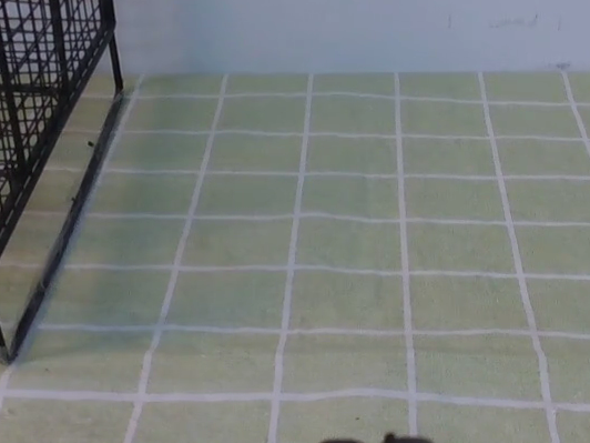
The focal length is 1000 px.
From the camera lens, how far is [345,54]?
70.5 cm

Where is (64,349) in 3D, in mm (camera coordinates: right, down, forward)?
(-102, 57, 452)

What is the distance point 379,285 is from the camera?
49.5 cm

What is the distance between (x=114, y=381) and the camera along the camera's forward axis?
0.434m

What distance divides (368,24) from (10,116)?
29.4cm

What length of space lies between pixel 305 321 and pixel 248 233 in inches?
3.24

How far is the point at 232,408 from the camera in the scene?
41.8cm

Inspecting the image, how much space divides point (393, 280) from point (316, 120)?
0.177 meters

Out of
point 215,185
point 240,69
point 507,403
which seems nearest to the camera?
point 507,403

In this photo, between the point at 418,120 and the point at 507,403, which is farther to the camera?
the point at 418,120

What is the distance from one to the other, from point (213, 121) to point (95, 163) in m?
0.087

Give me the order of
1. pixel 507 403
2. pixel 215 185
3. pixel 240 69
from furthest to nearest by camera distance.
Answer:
pixel 240 69
pixel 215 185
pixel 507 403

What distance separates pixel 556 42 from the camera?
0.695 meters

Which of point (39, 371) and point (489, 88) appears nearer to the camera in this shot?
point (39, 371)

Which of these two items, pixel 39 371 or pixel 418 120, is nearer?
pixel 39 371

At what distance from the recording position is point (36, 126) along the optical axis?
514mm

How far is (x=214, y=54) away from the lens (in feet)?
2.323

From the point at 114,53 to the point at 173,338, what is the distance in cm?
27.3

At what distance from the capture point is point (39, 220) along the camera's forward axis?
1.767 ft

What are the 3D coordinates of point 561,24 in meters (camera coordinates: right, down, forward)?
(0.183, -0.134, 0.687)

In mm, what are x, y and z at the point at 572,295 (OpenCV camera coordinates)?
(136, 36, 486)

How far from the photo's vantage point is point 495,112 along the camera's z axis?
65.0 centimetres

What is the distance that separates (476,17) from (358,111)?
0.112 m
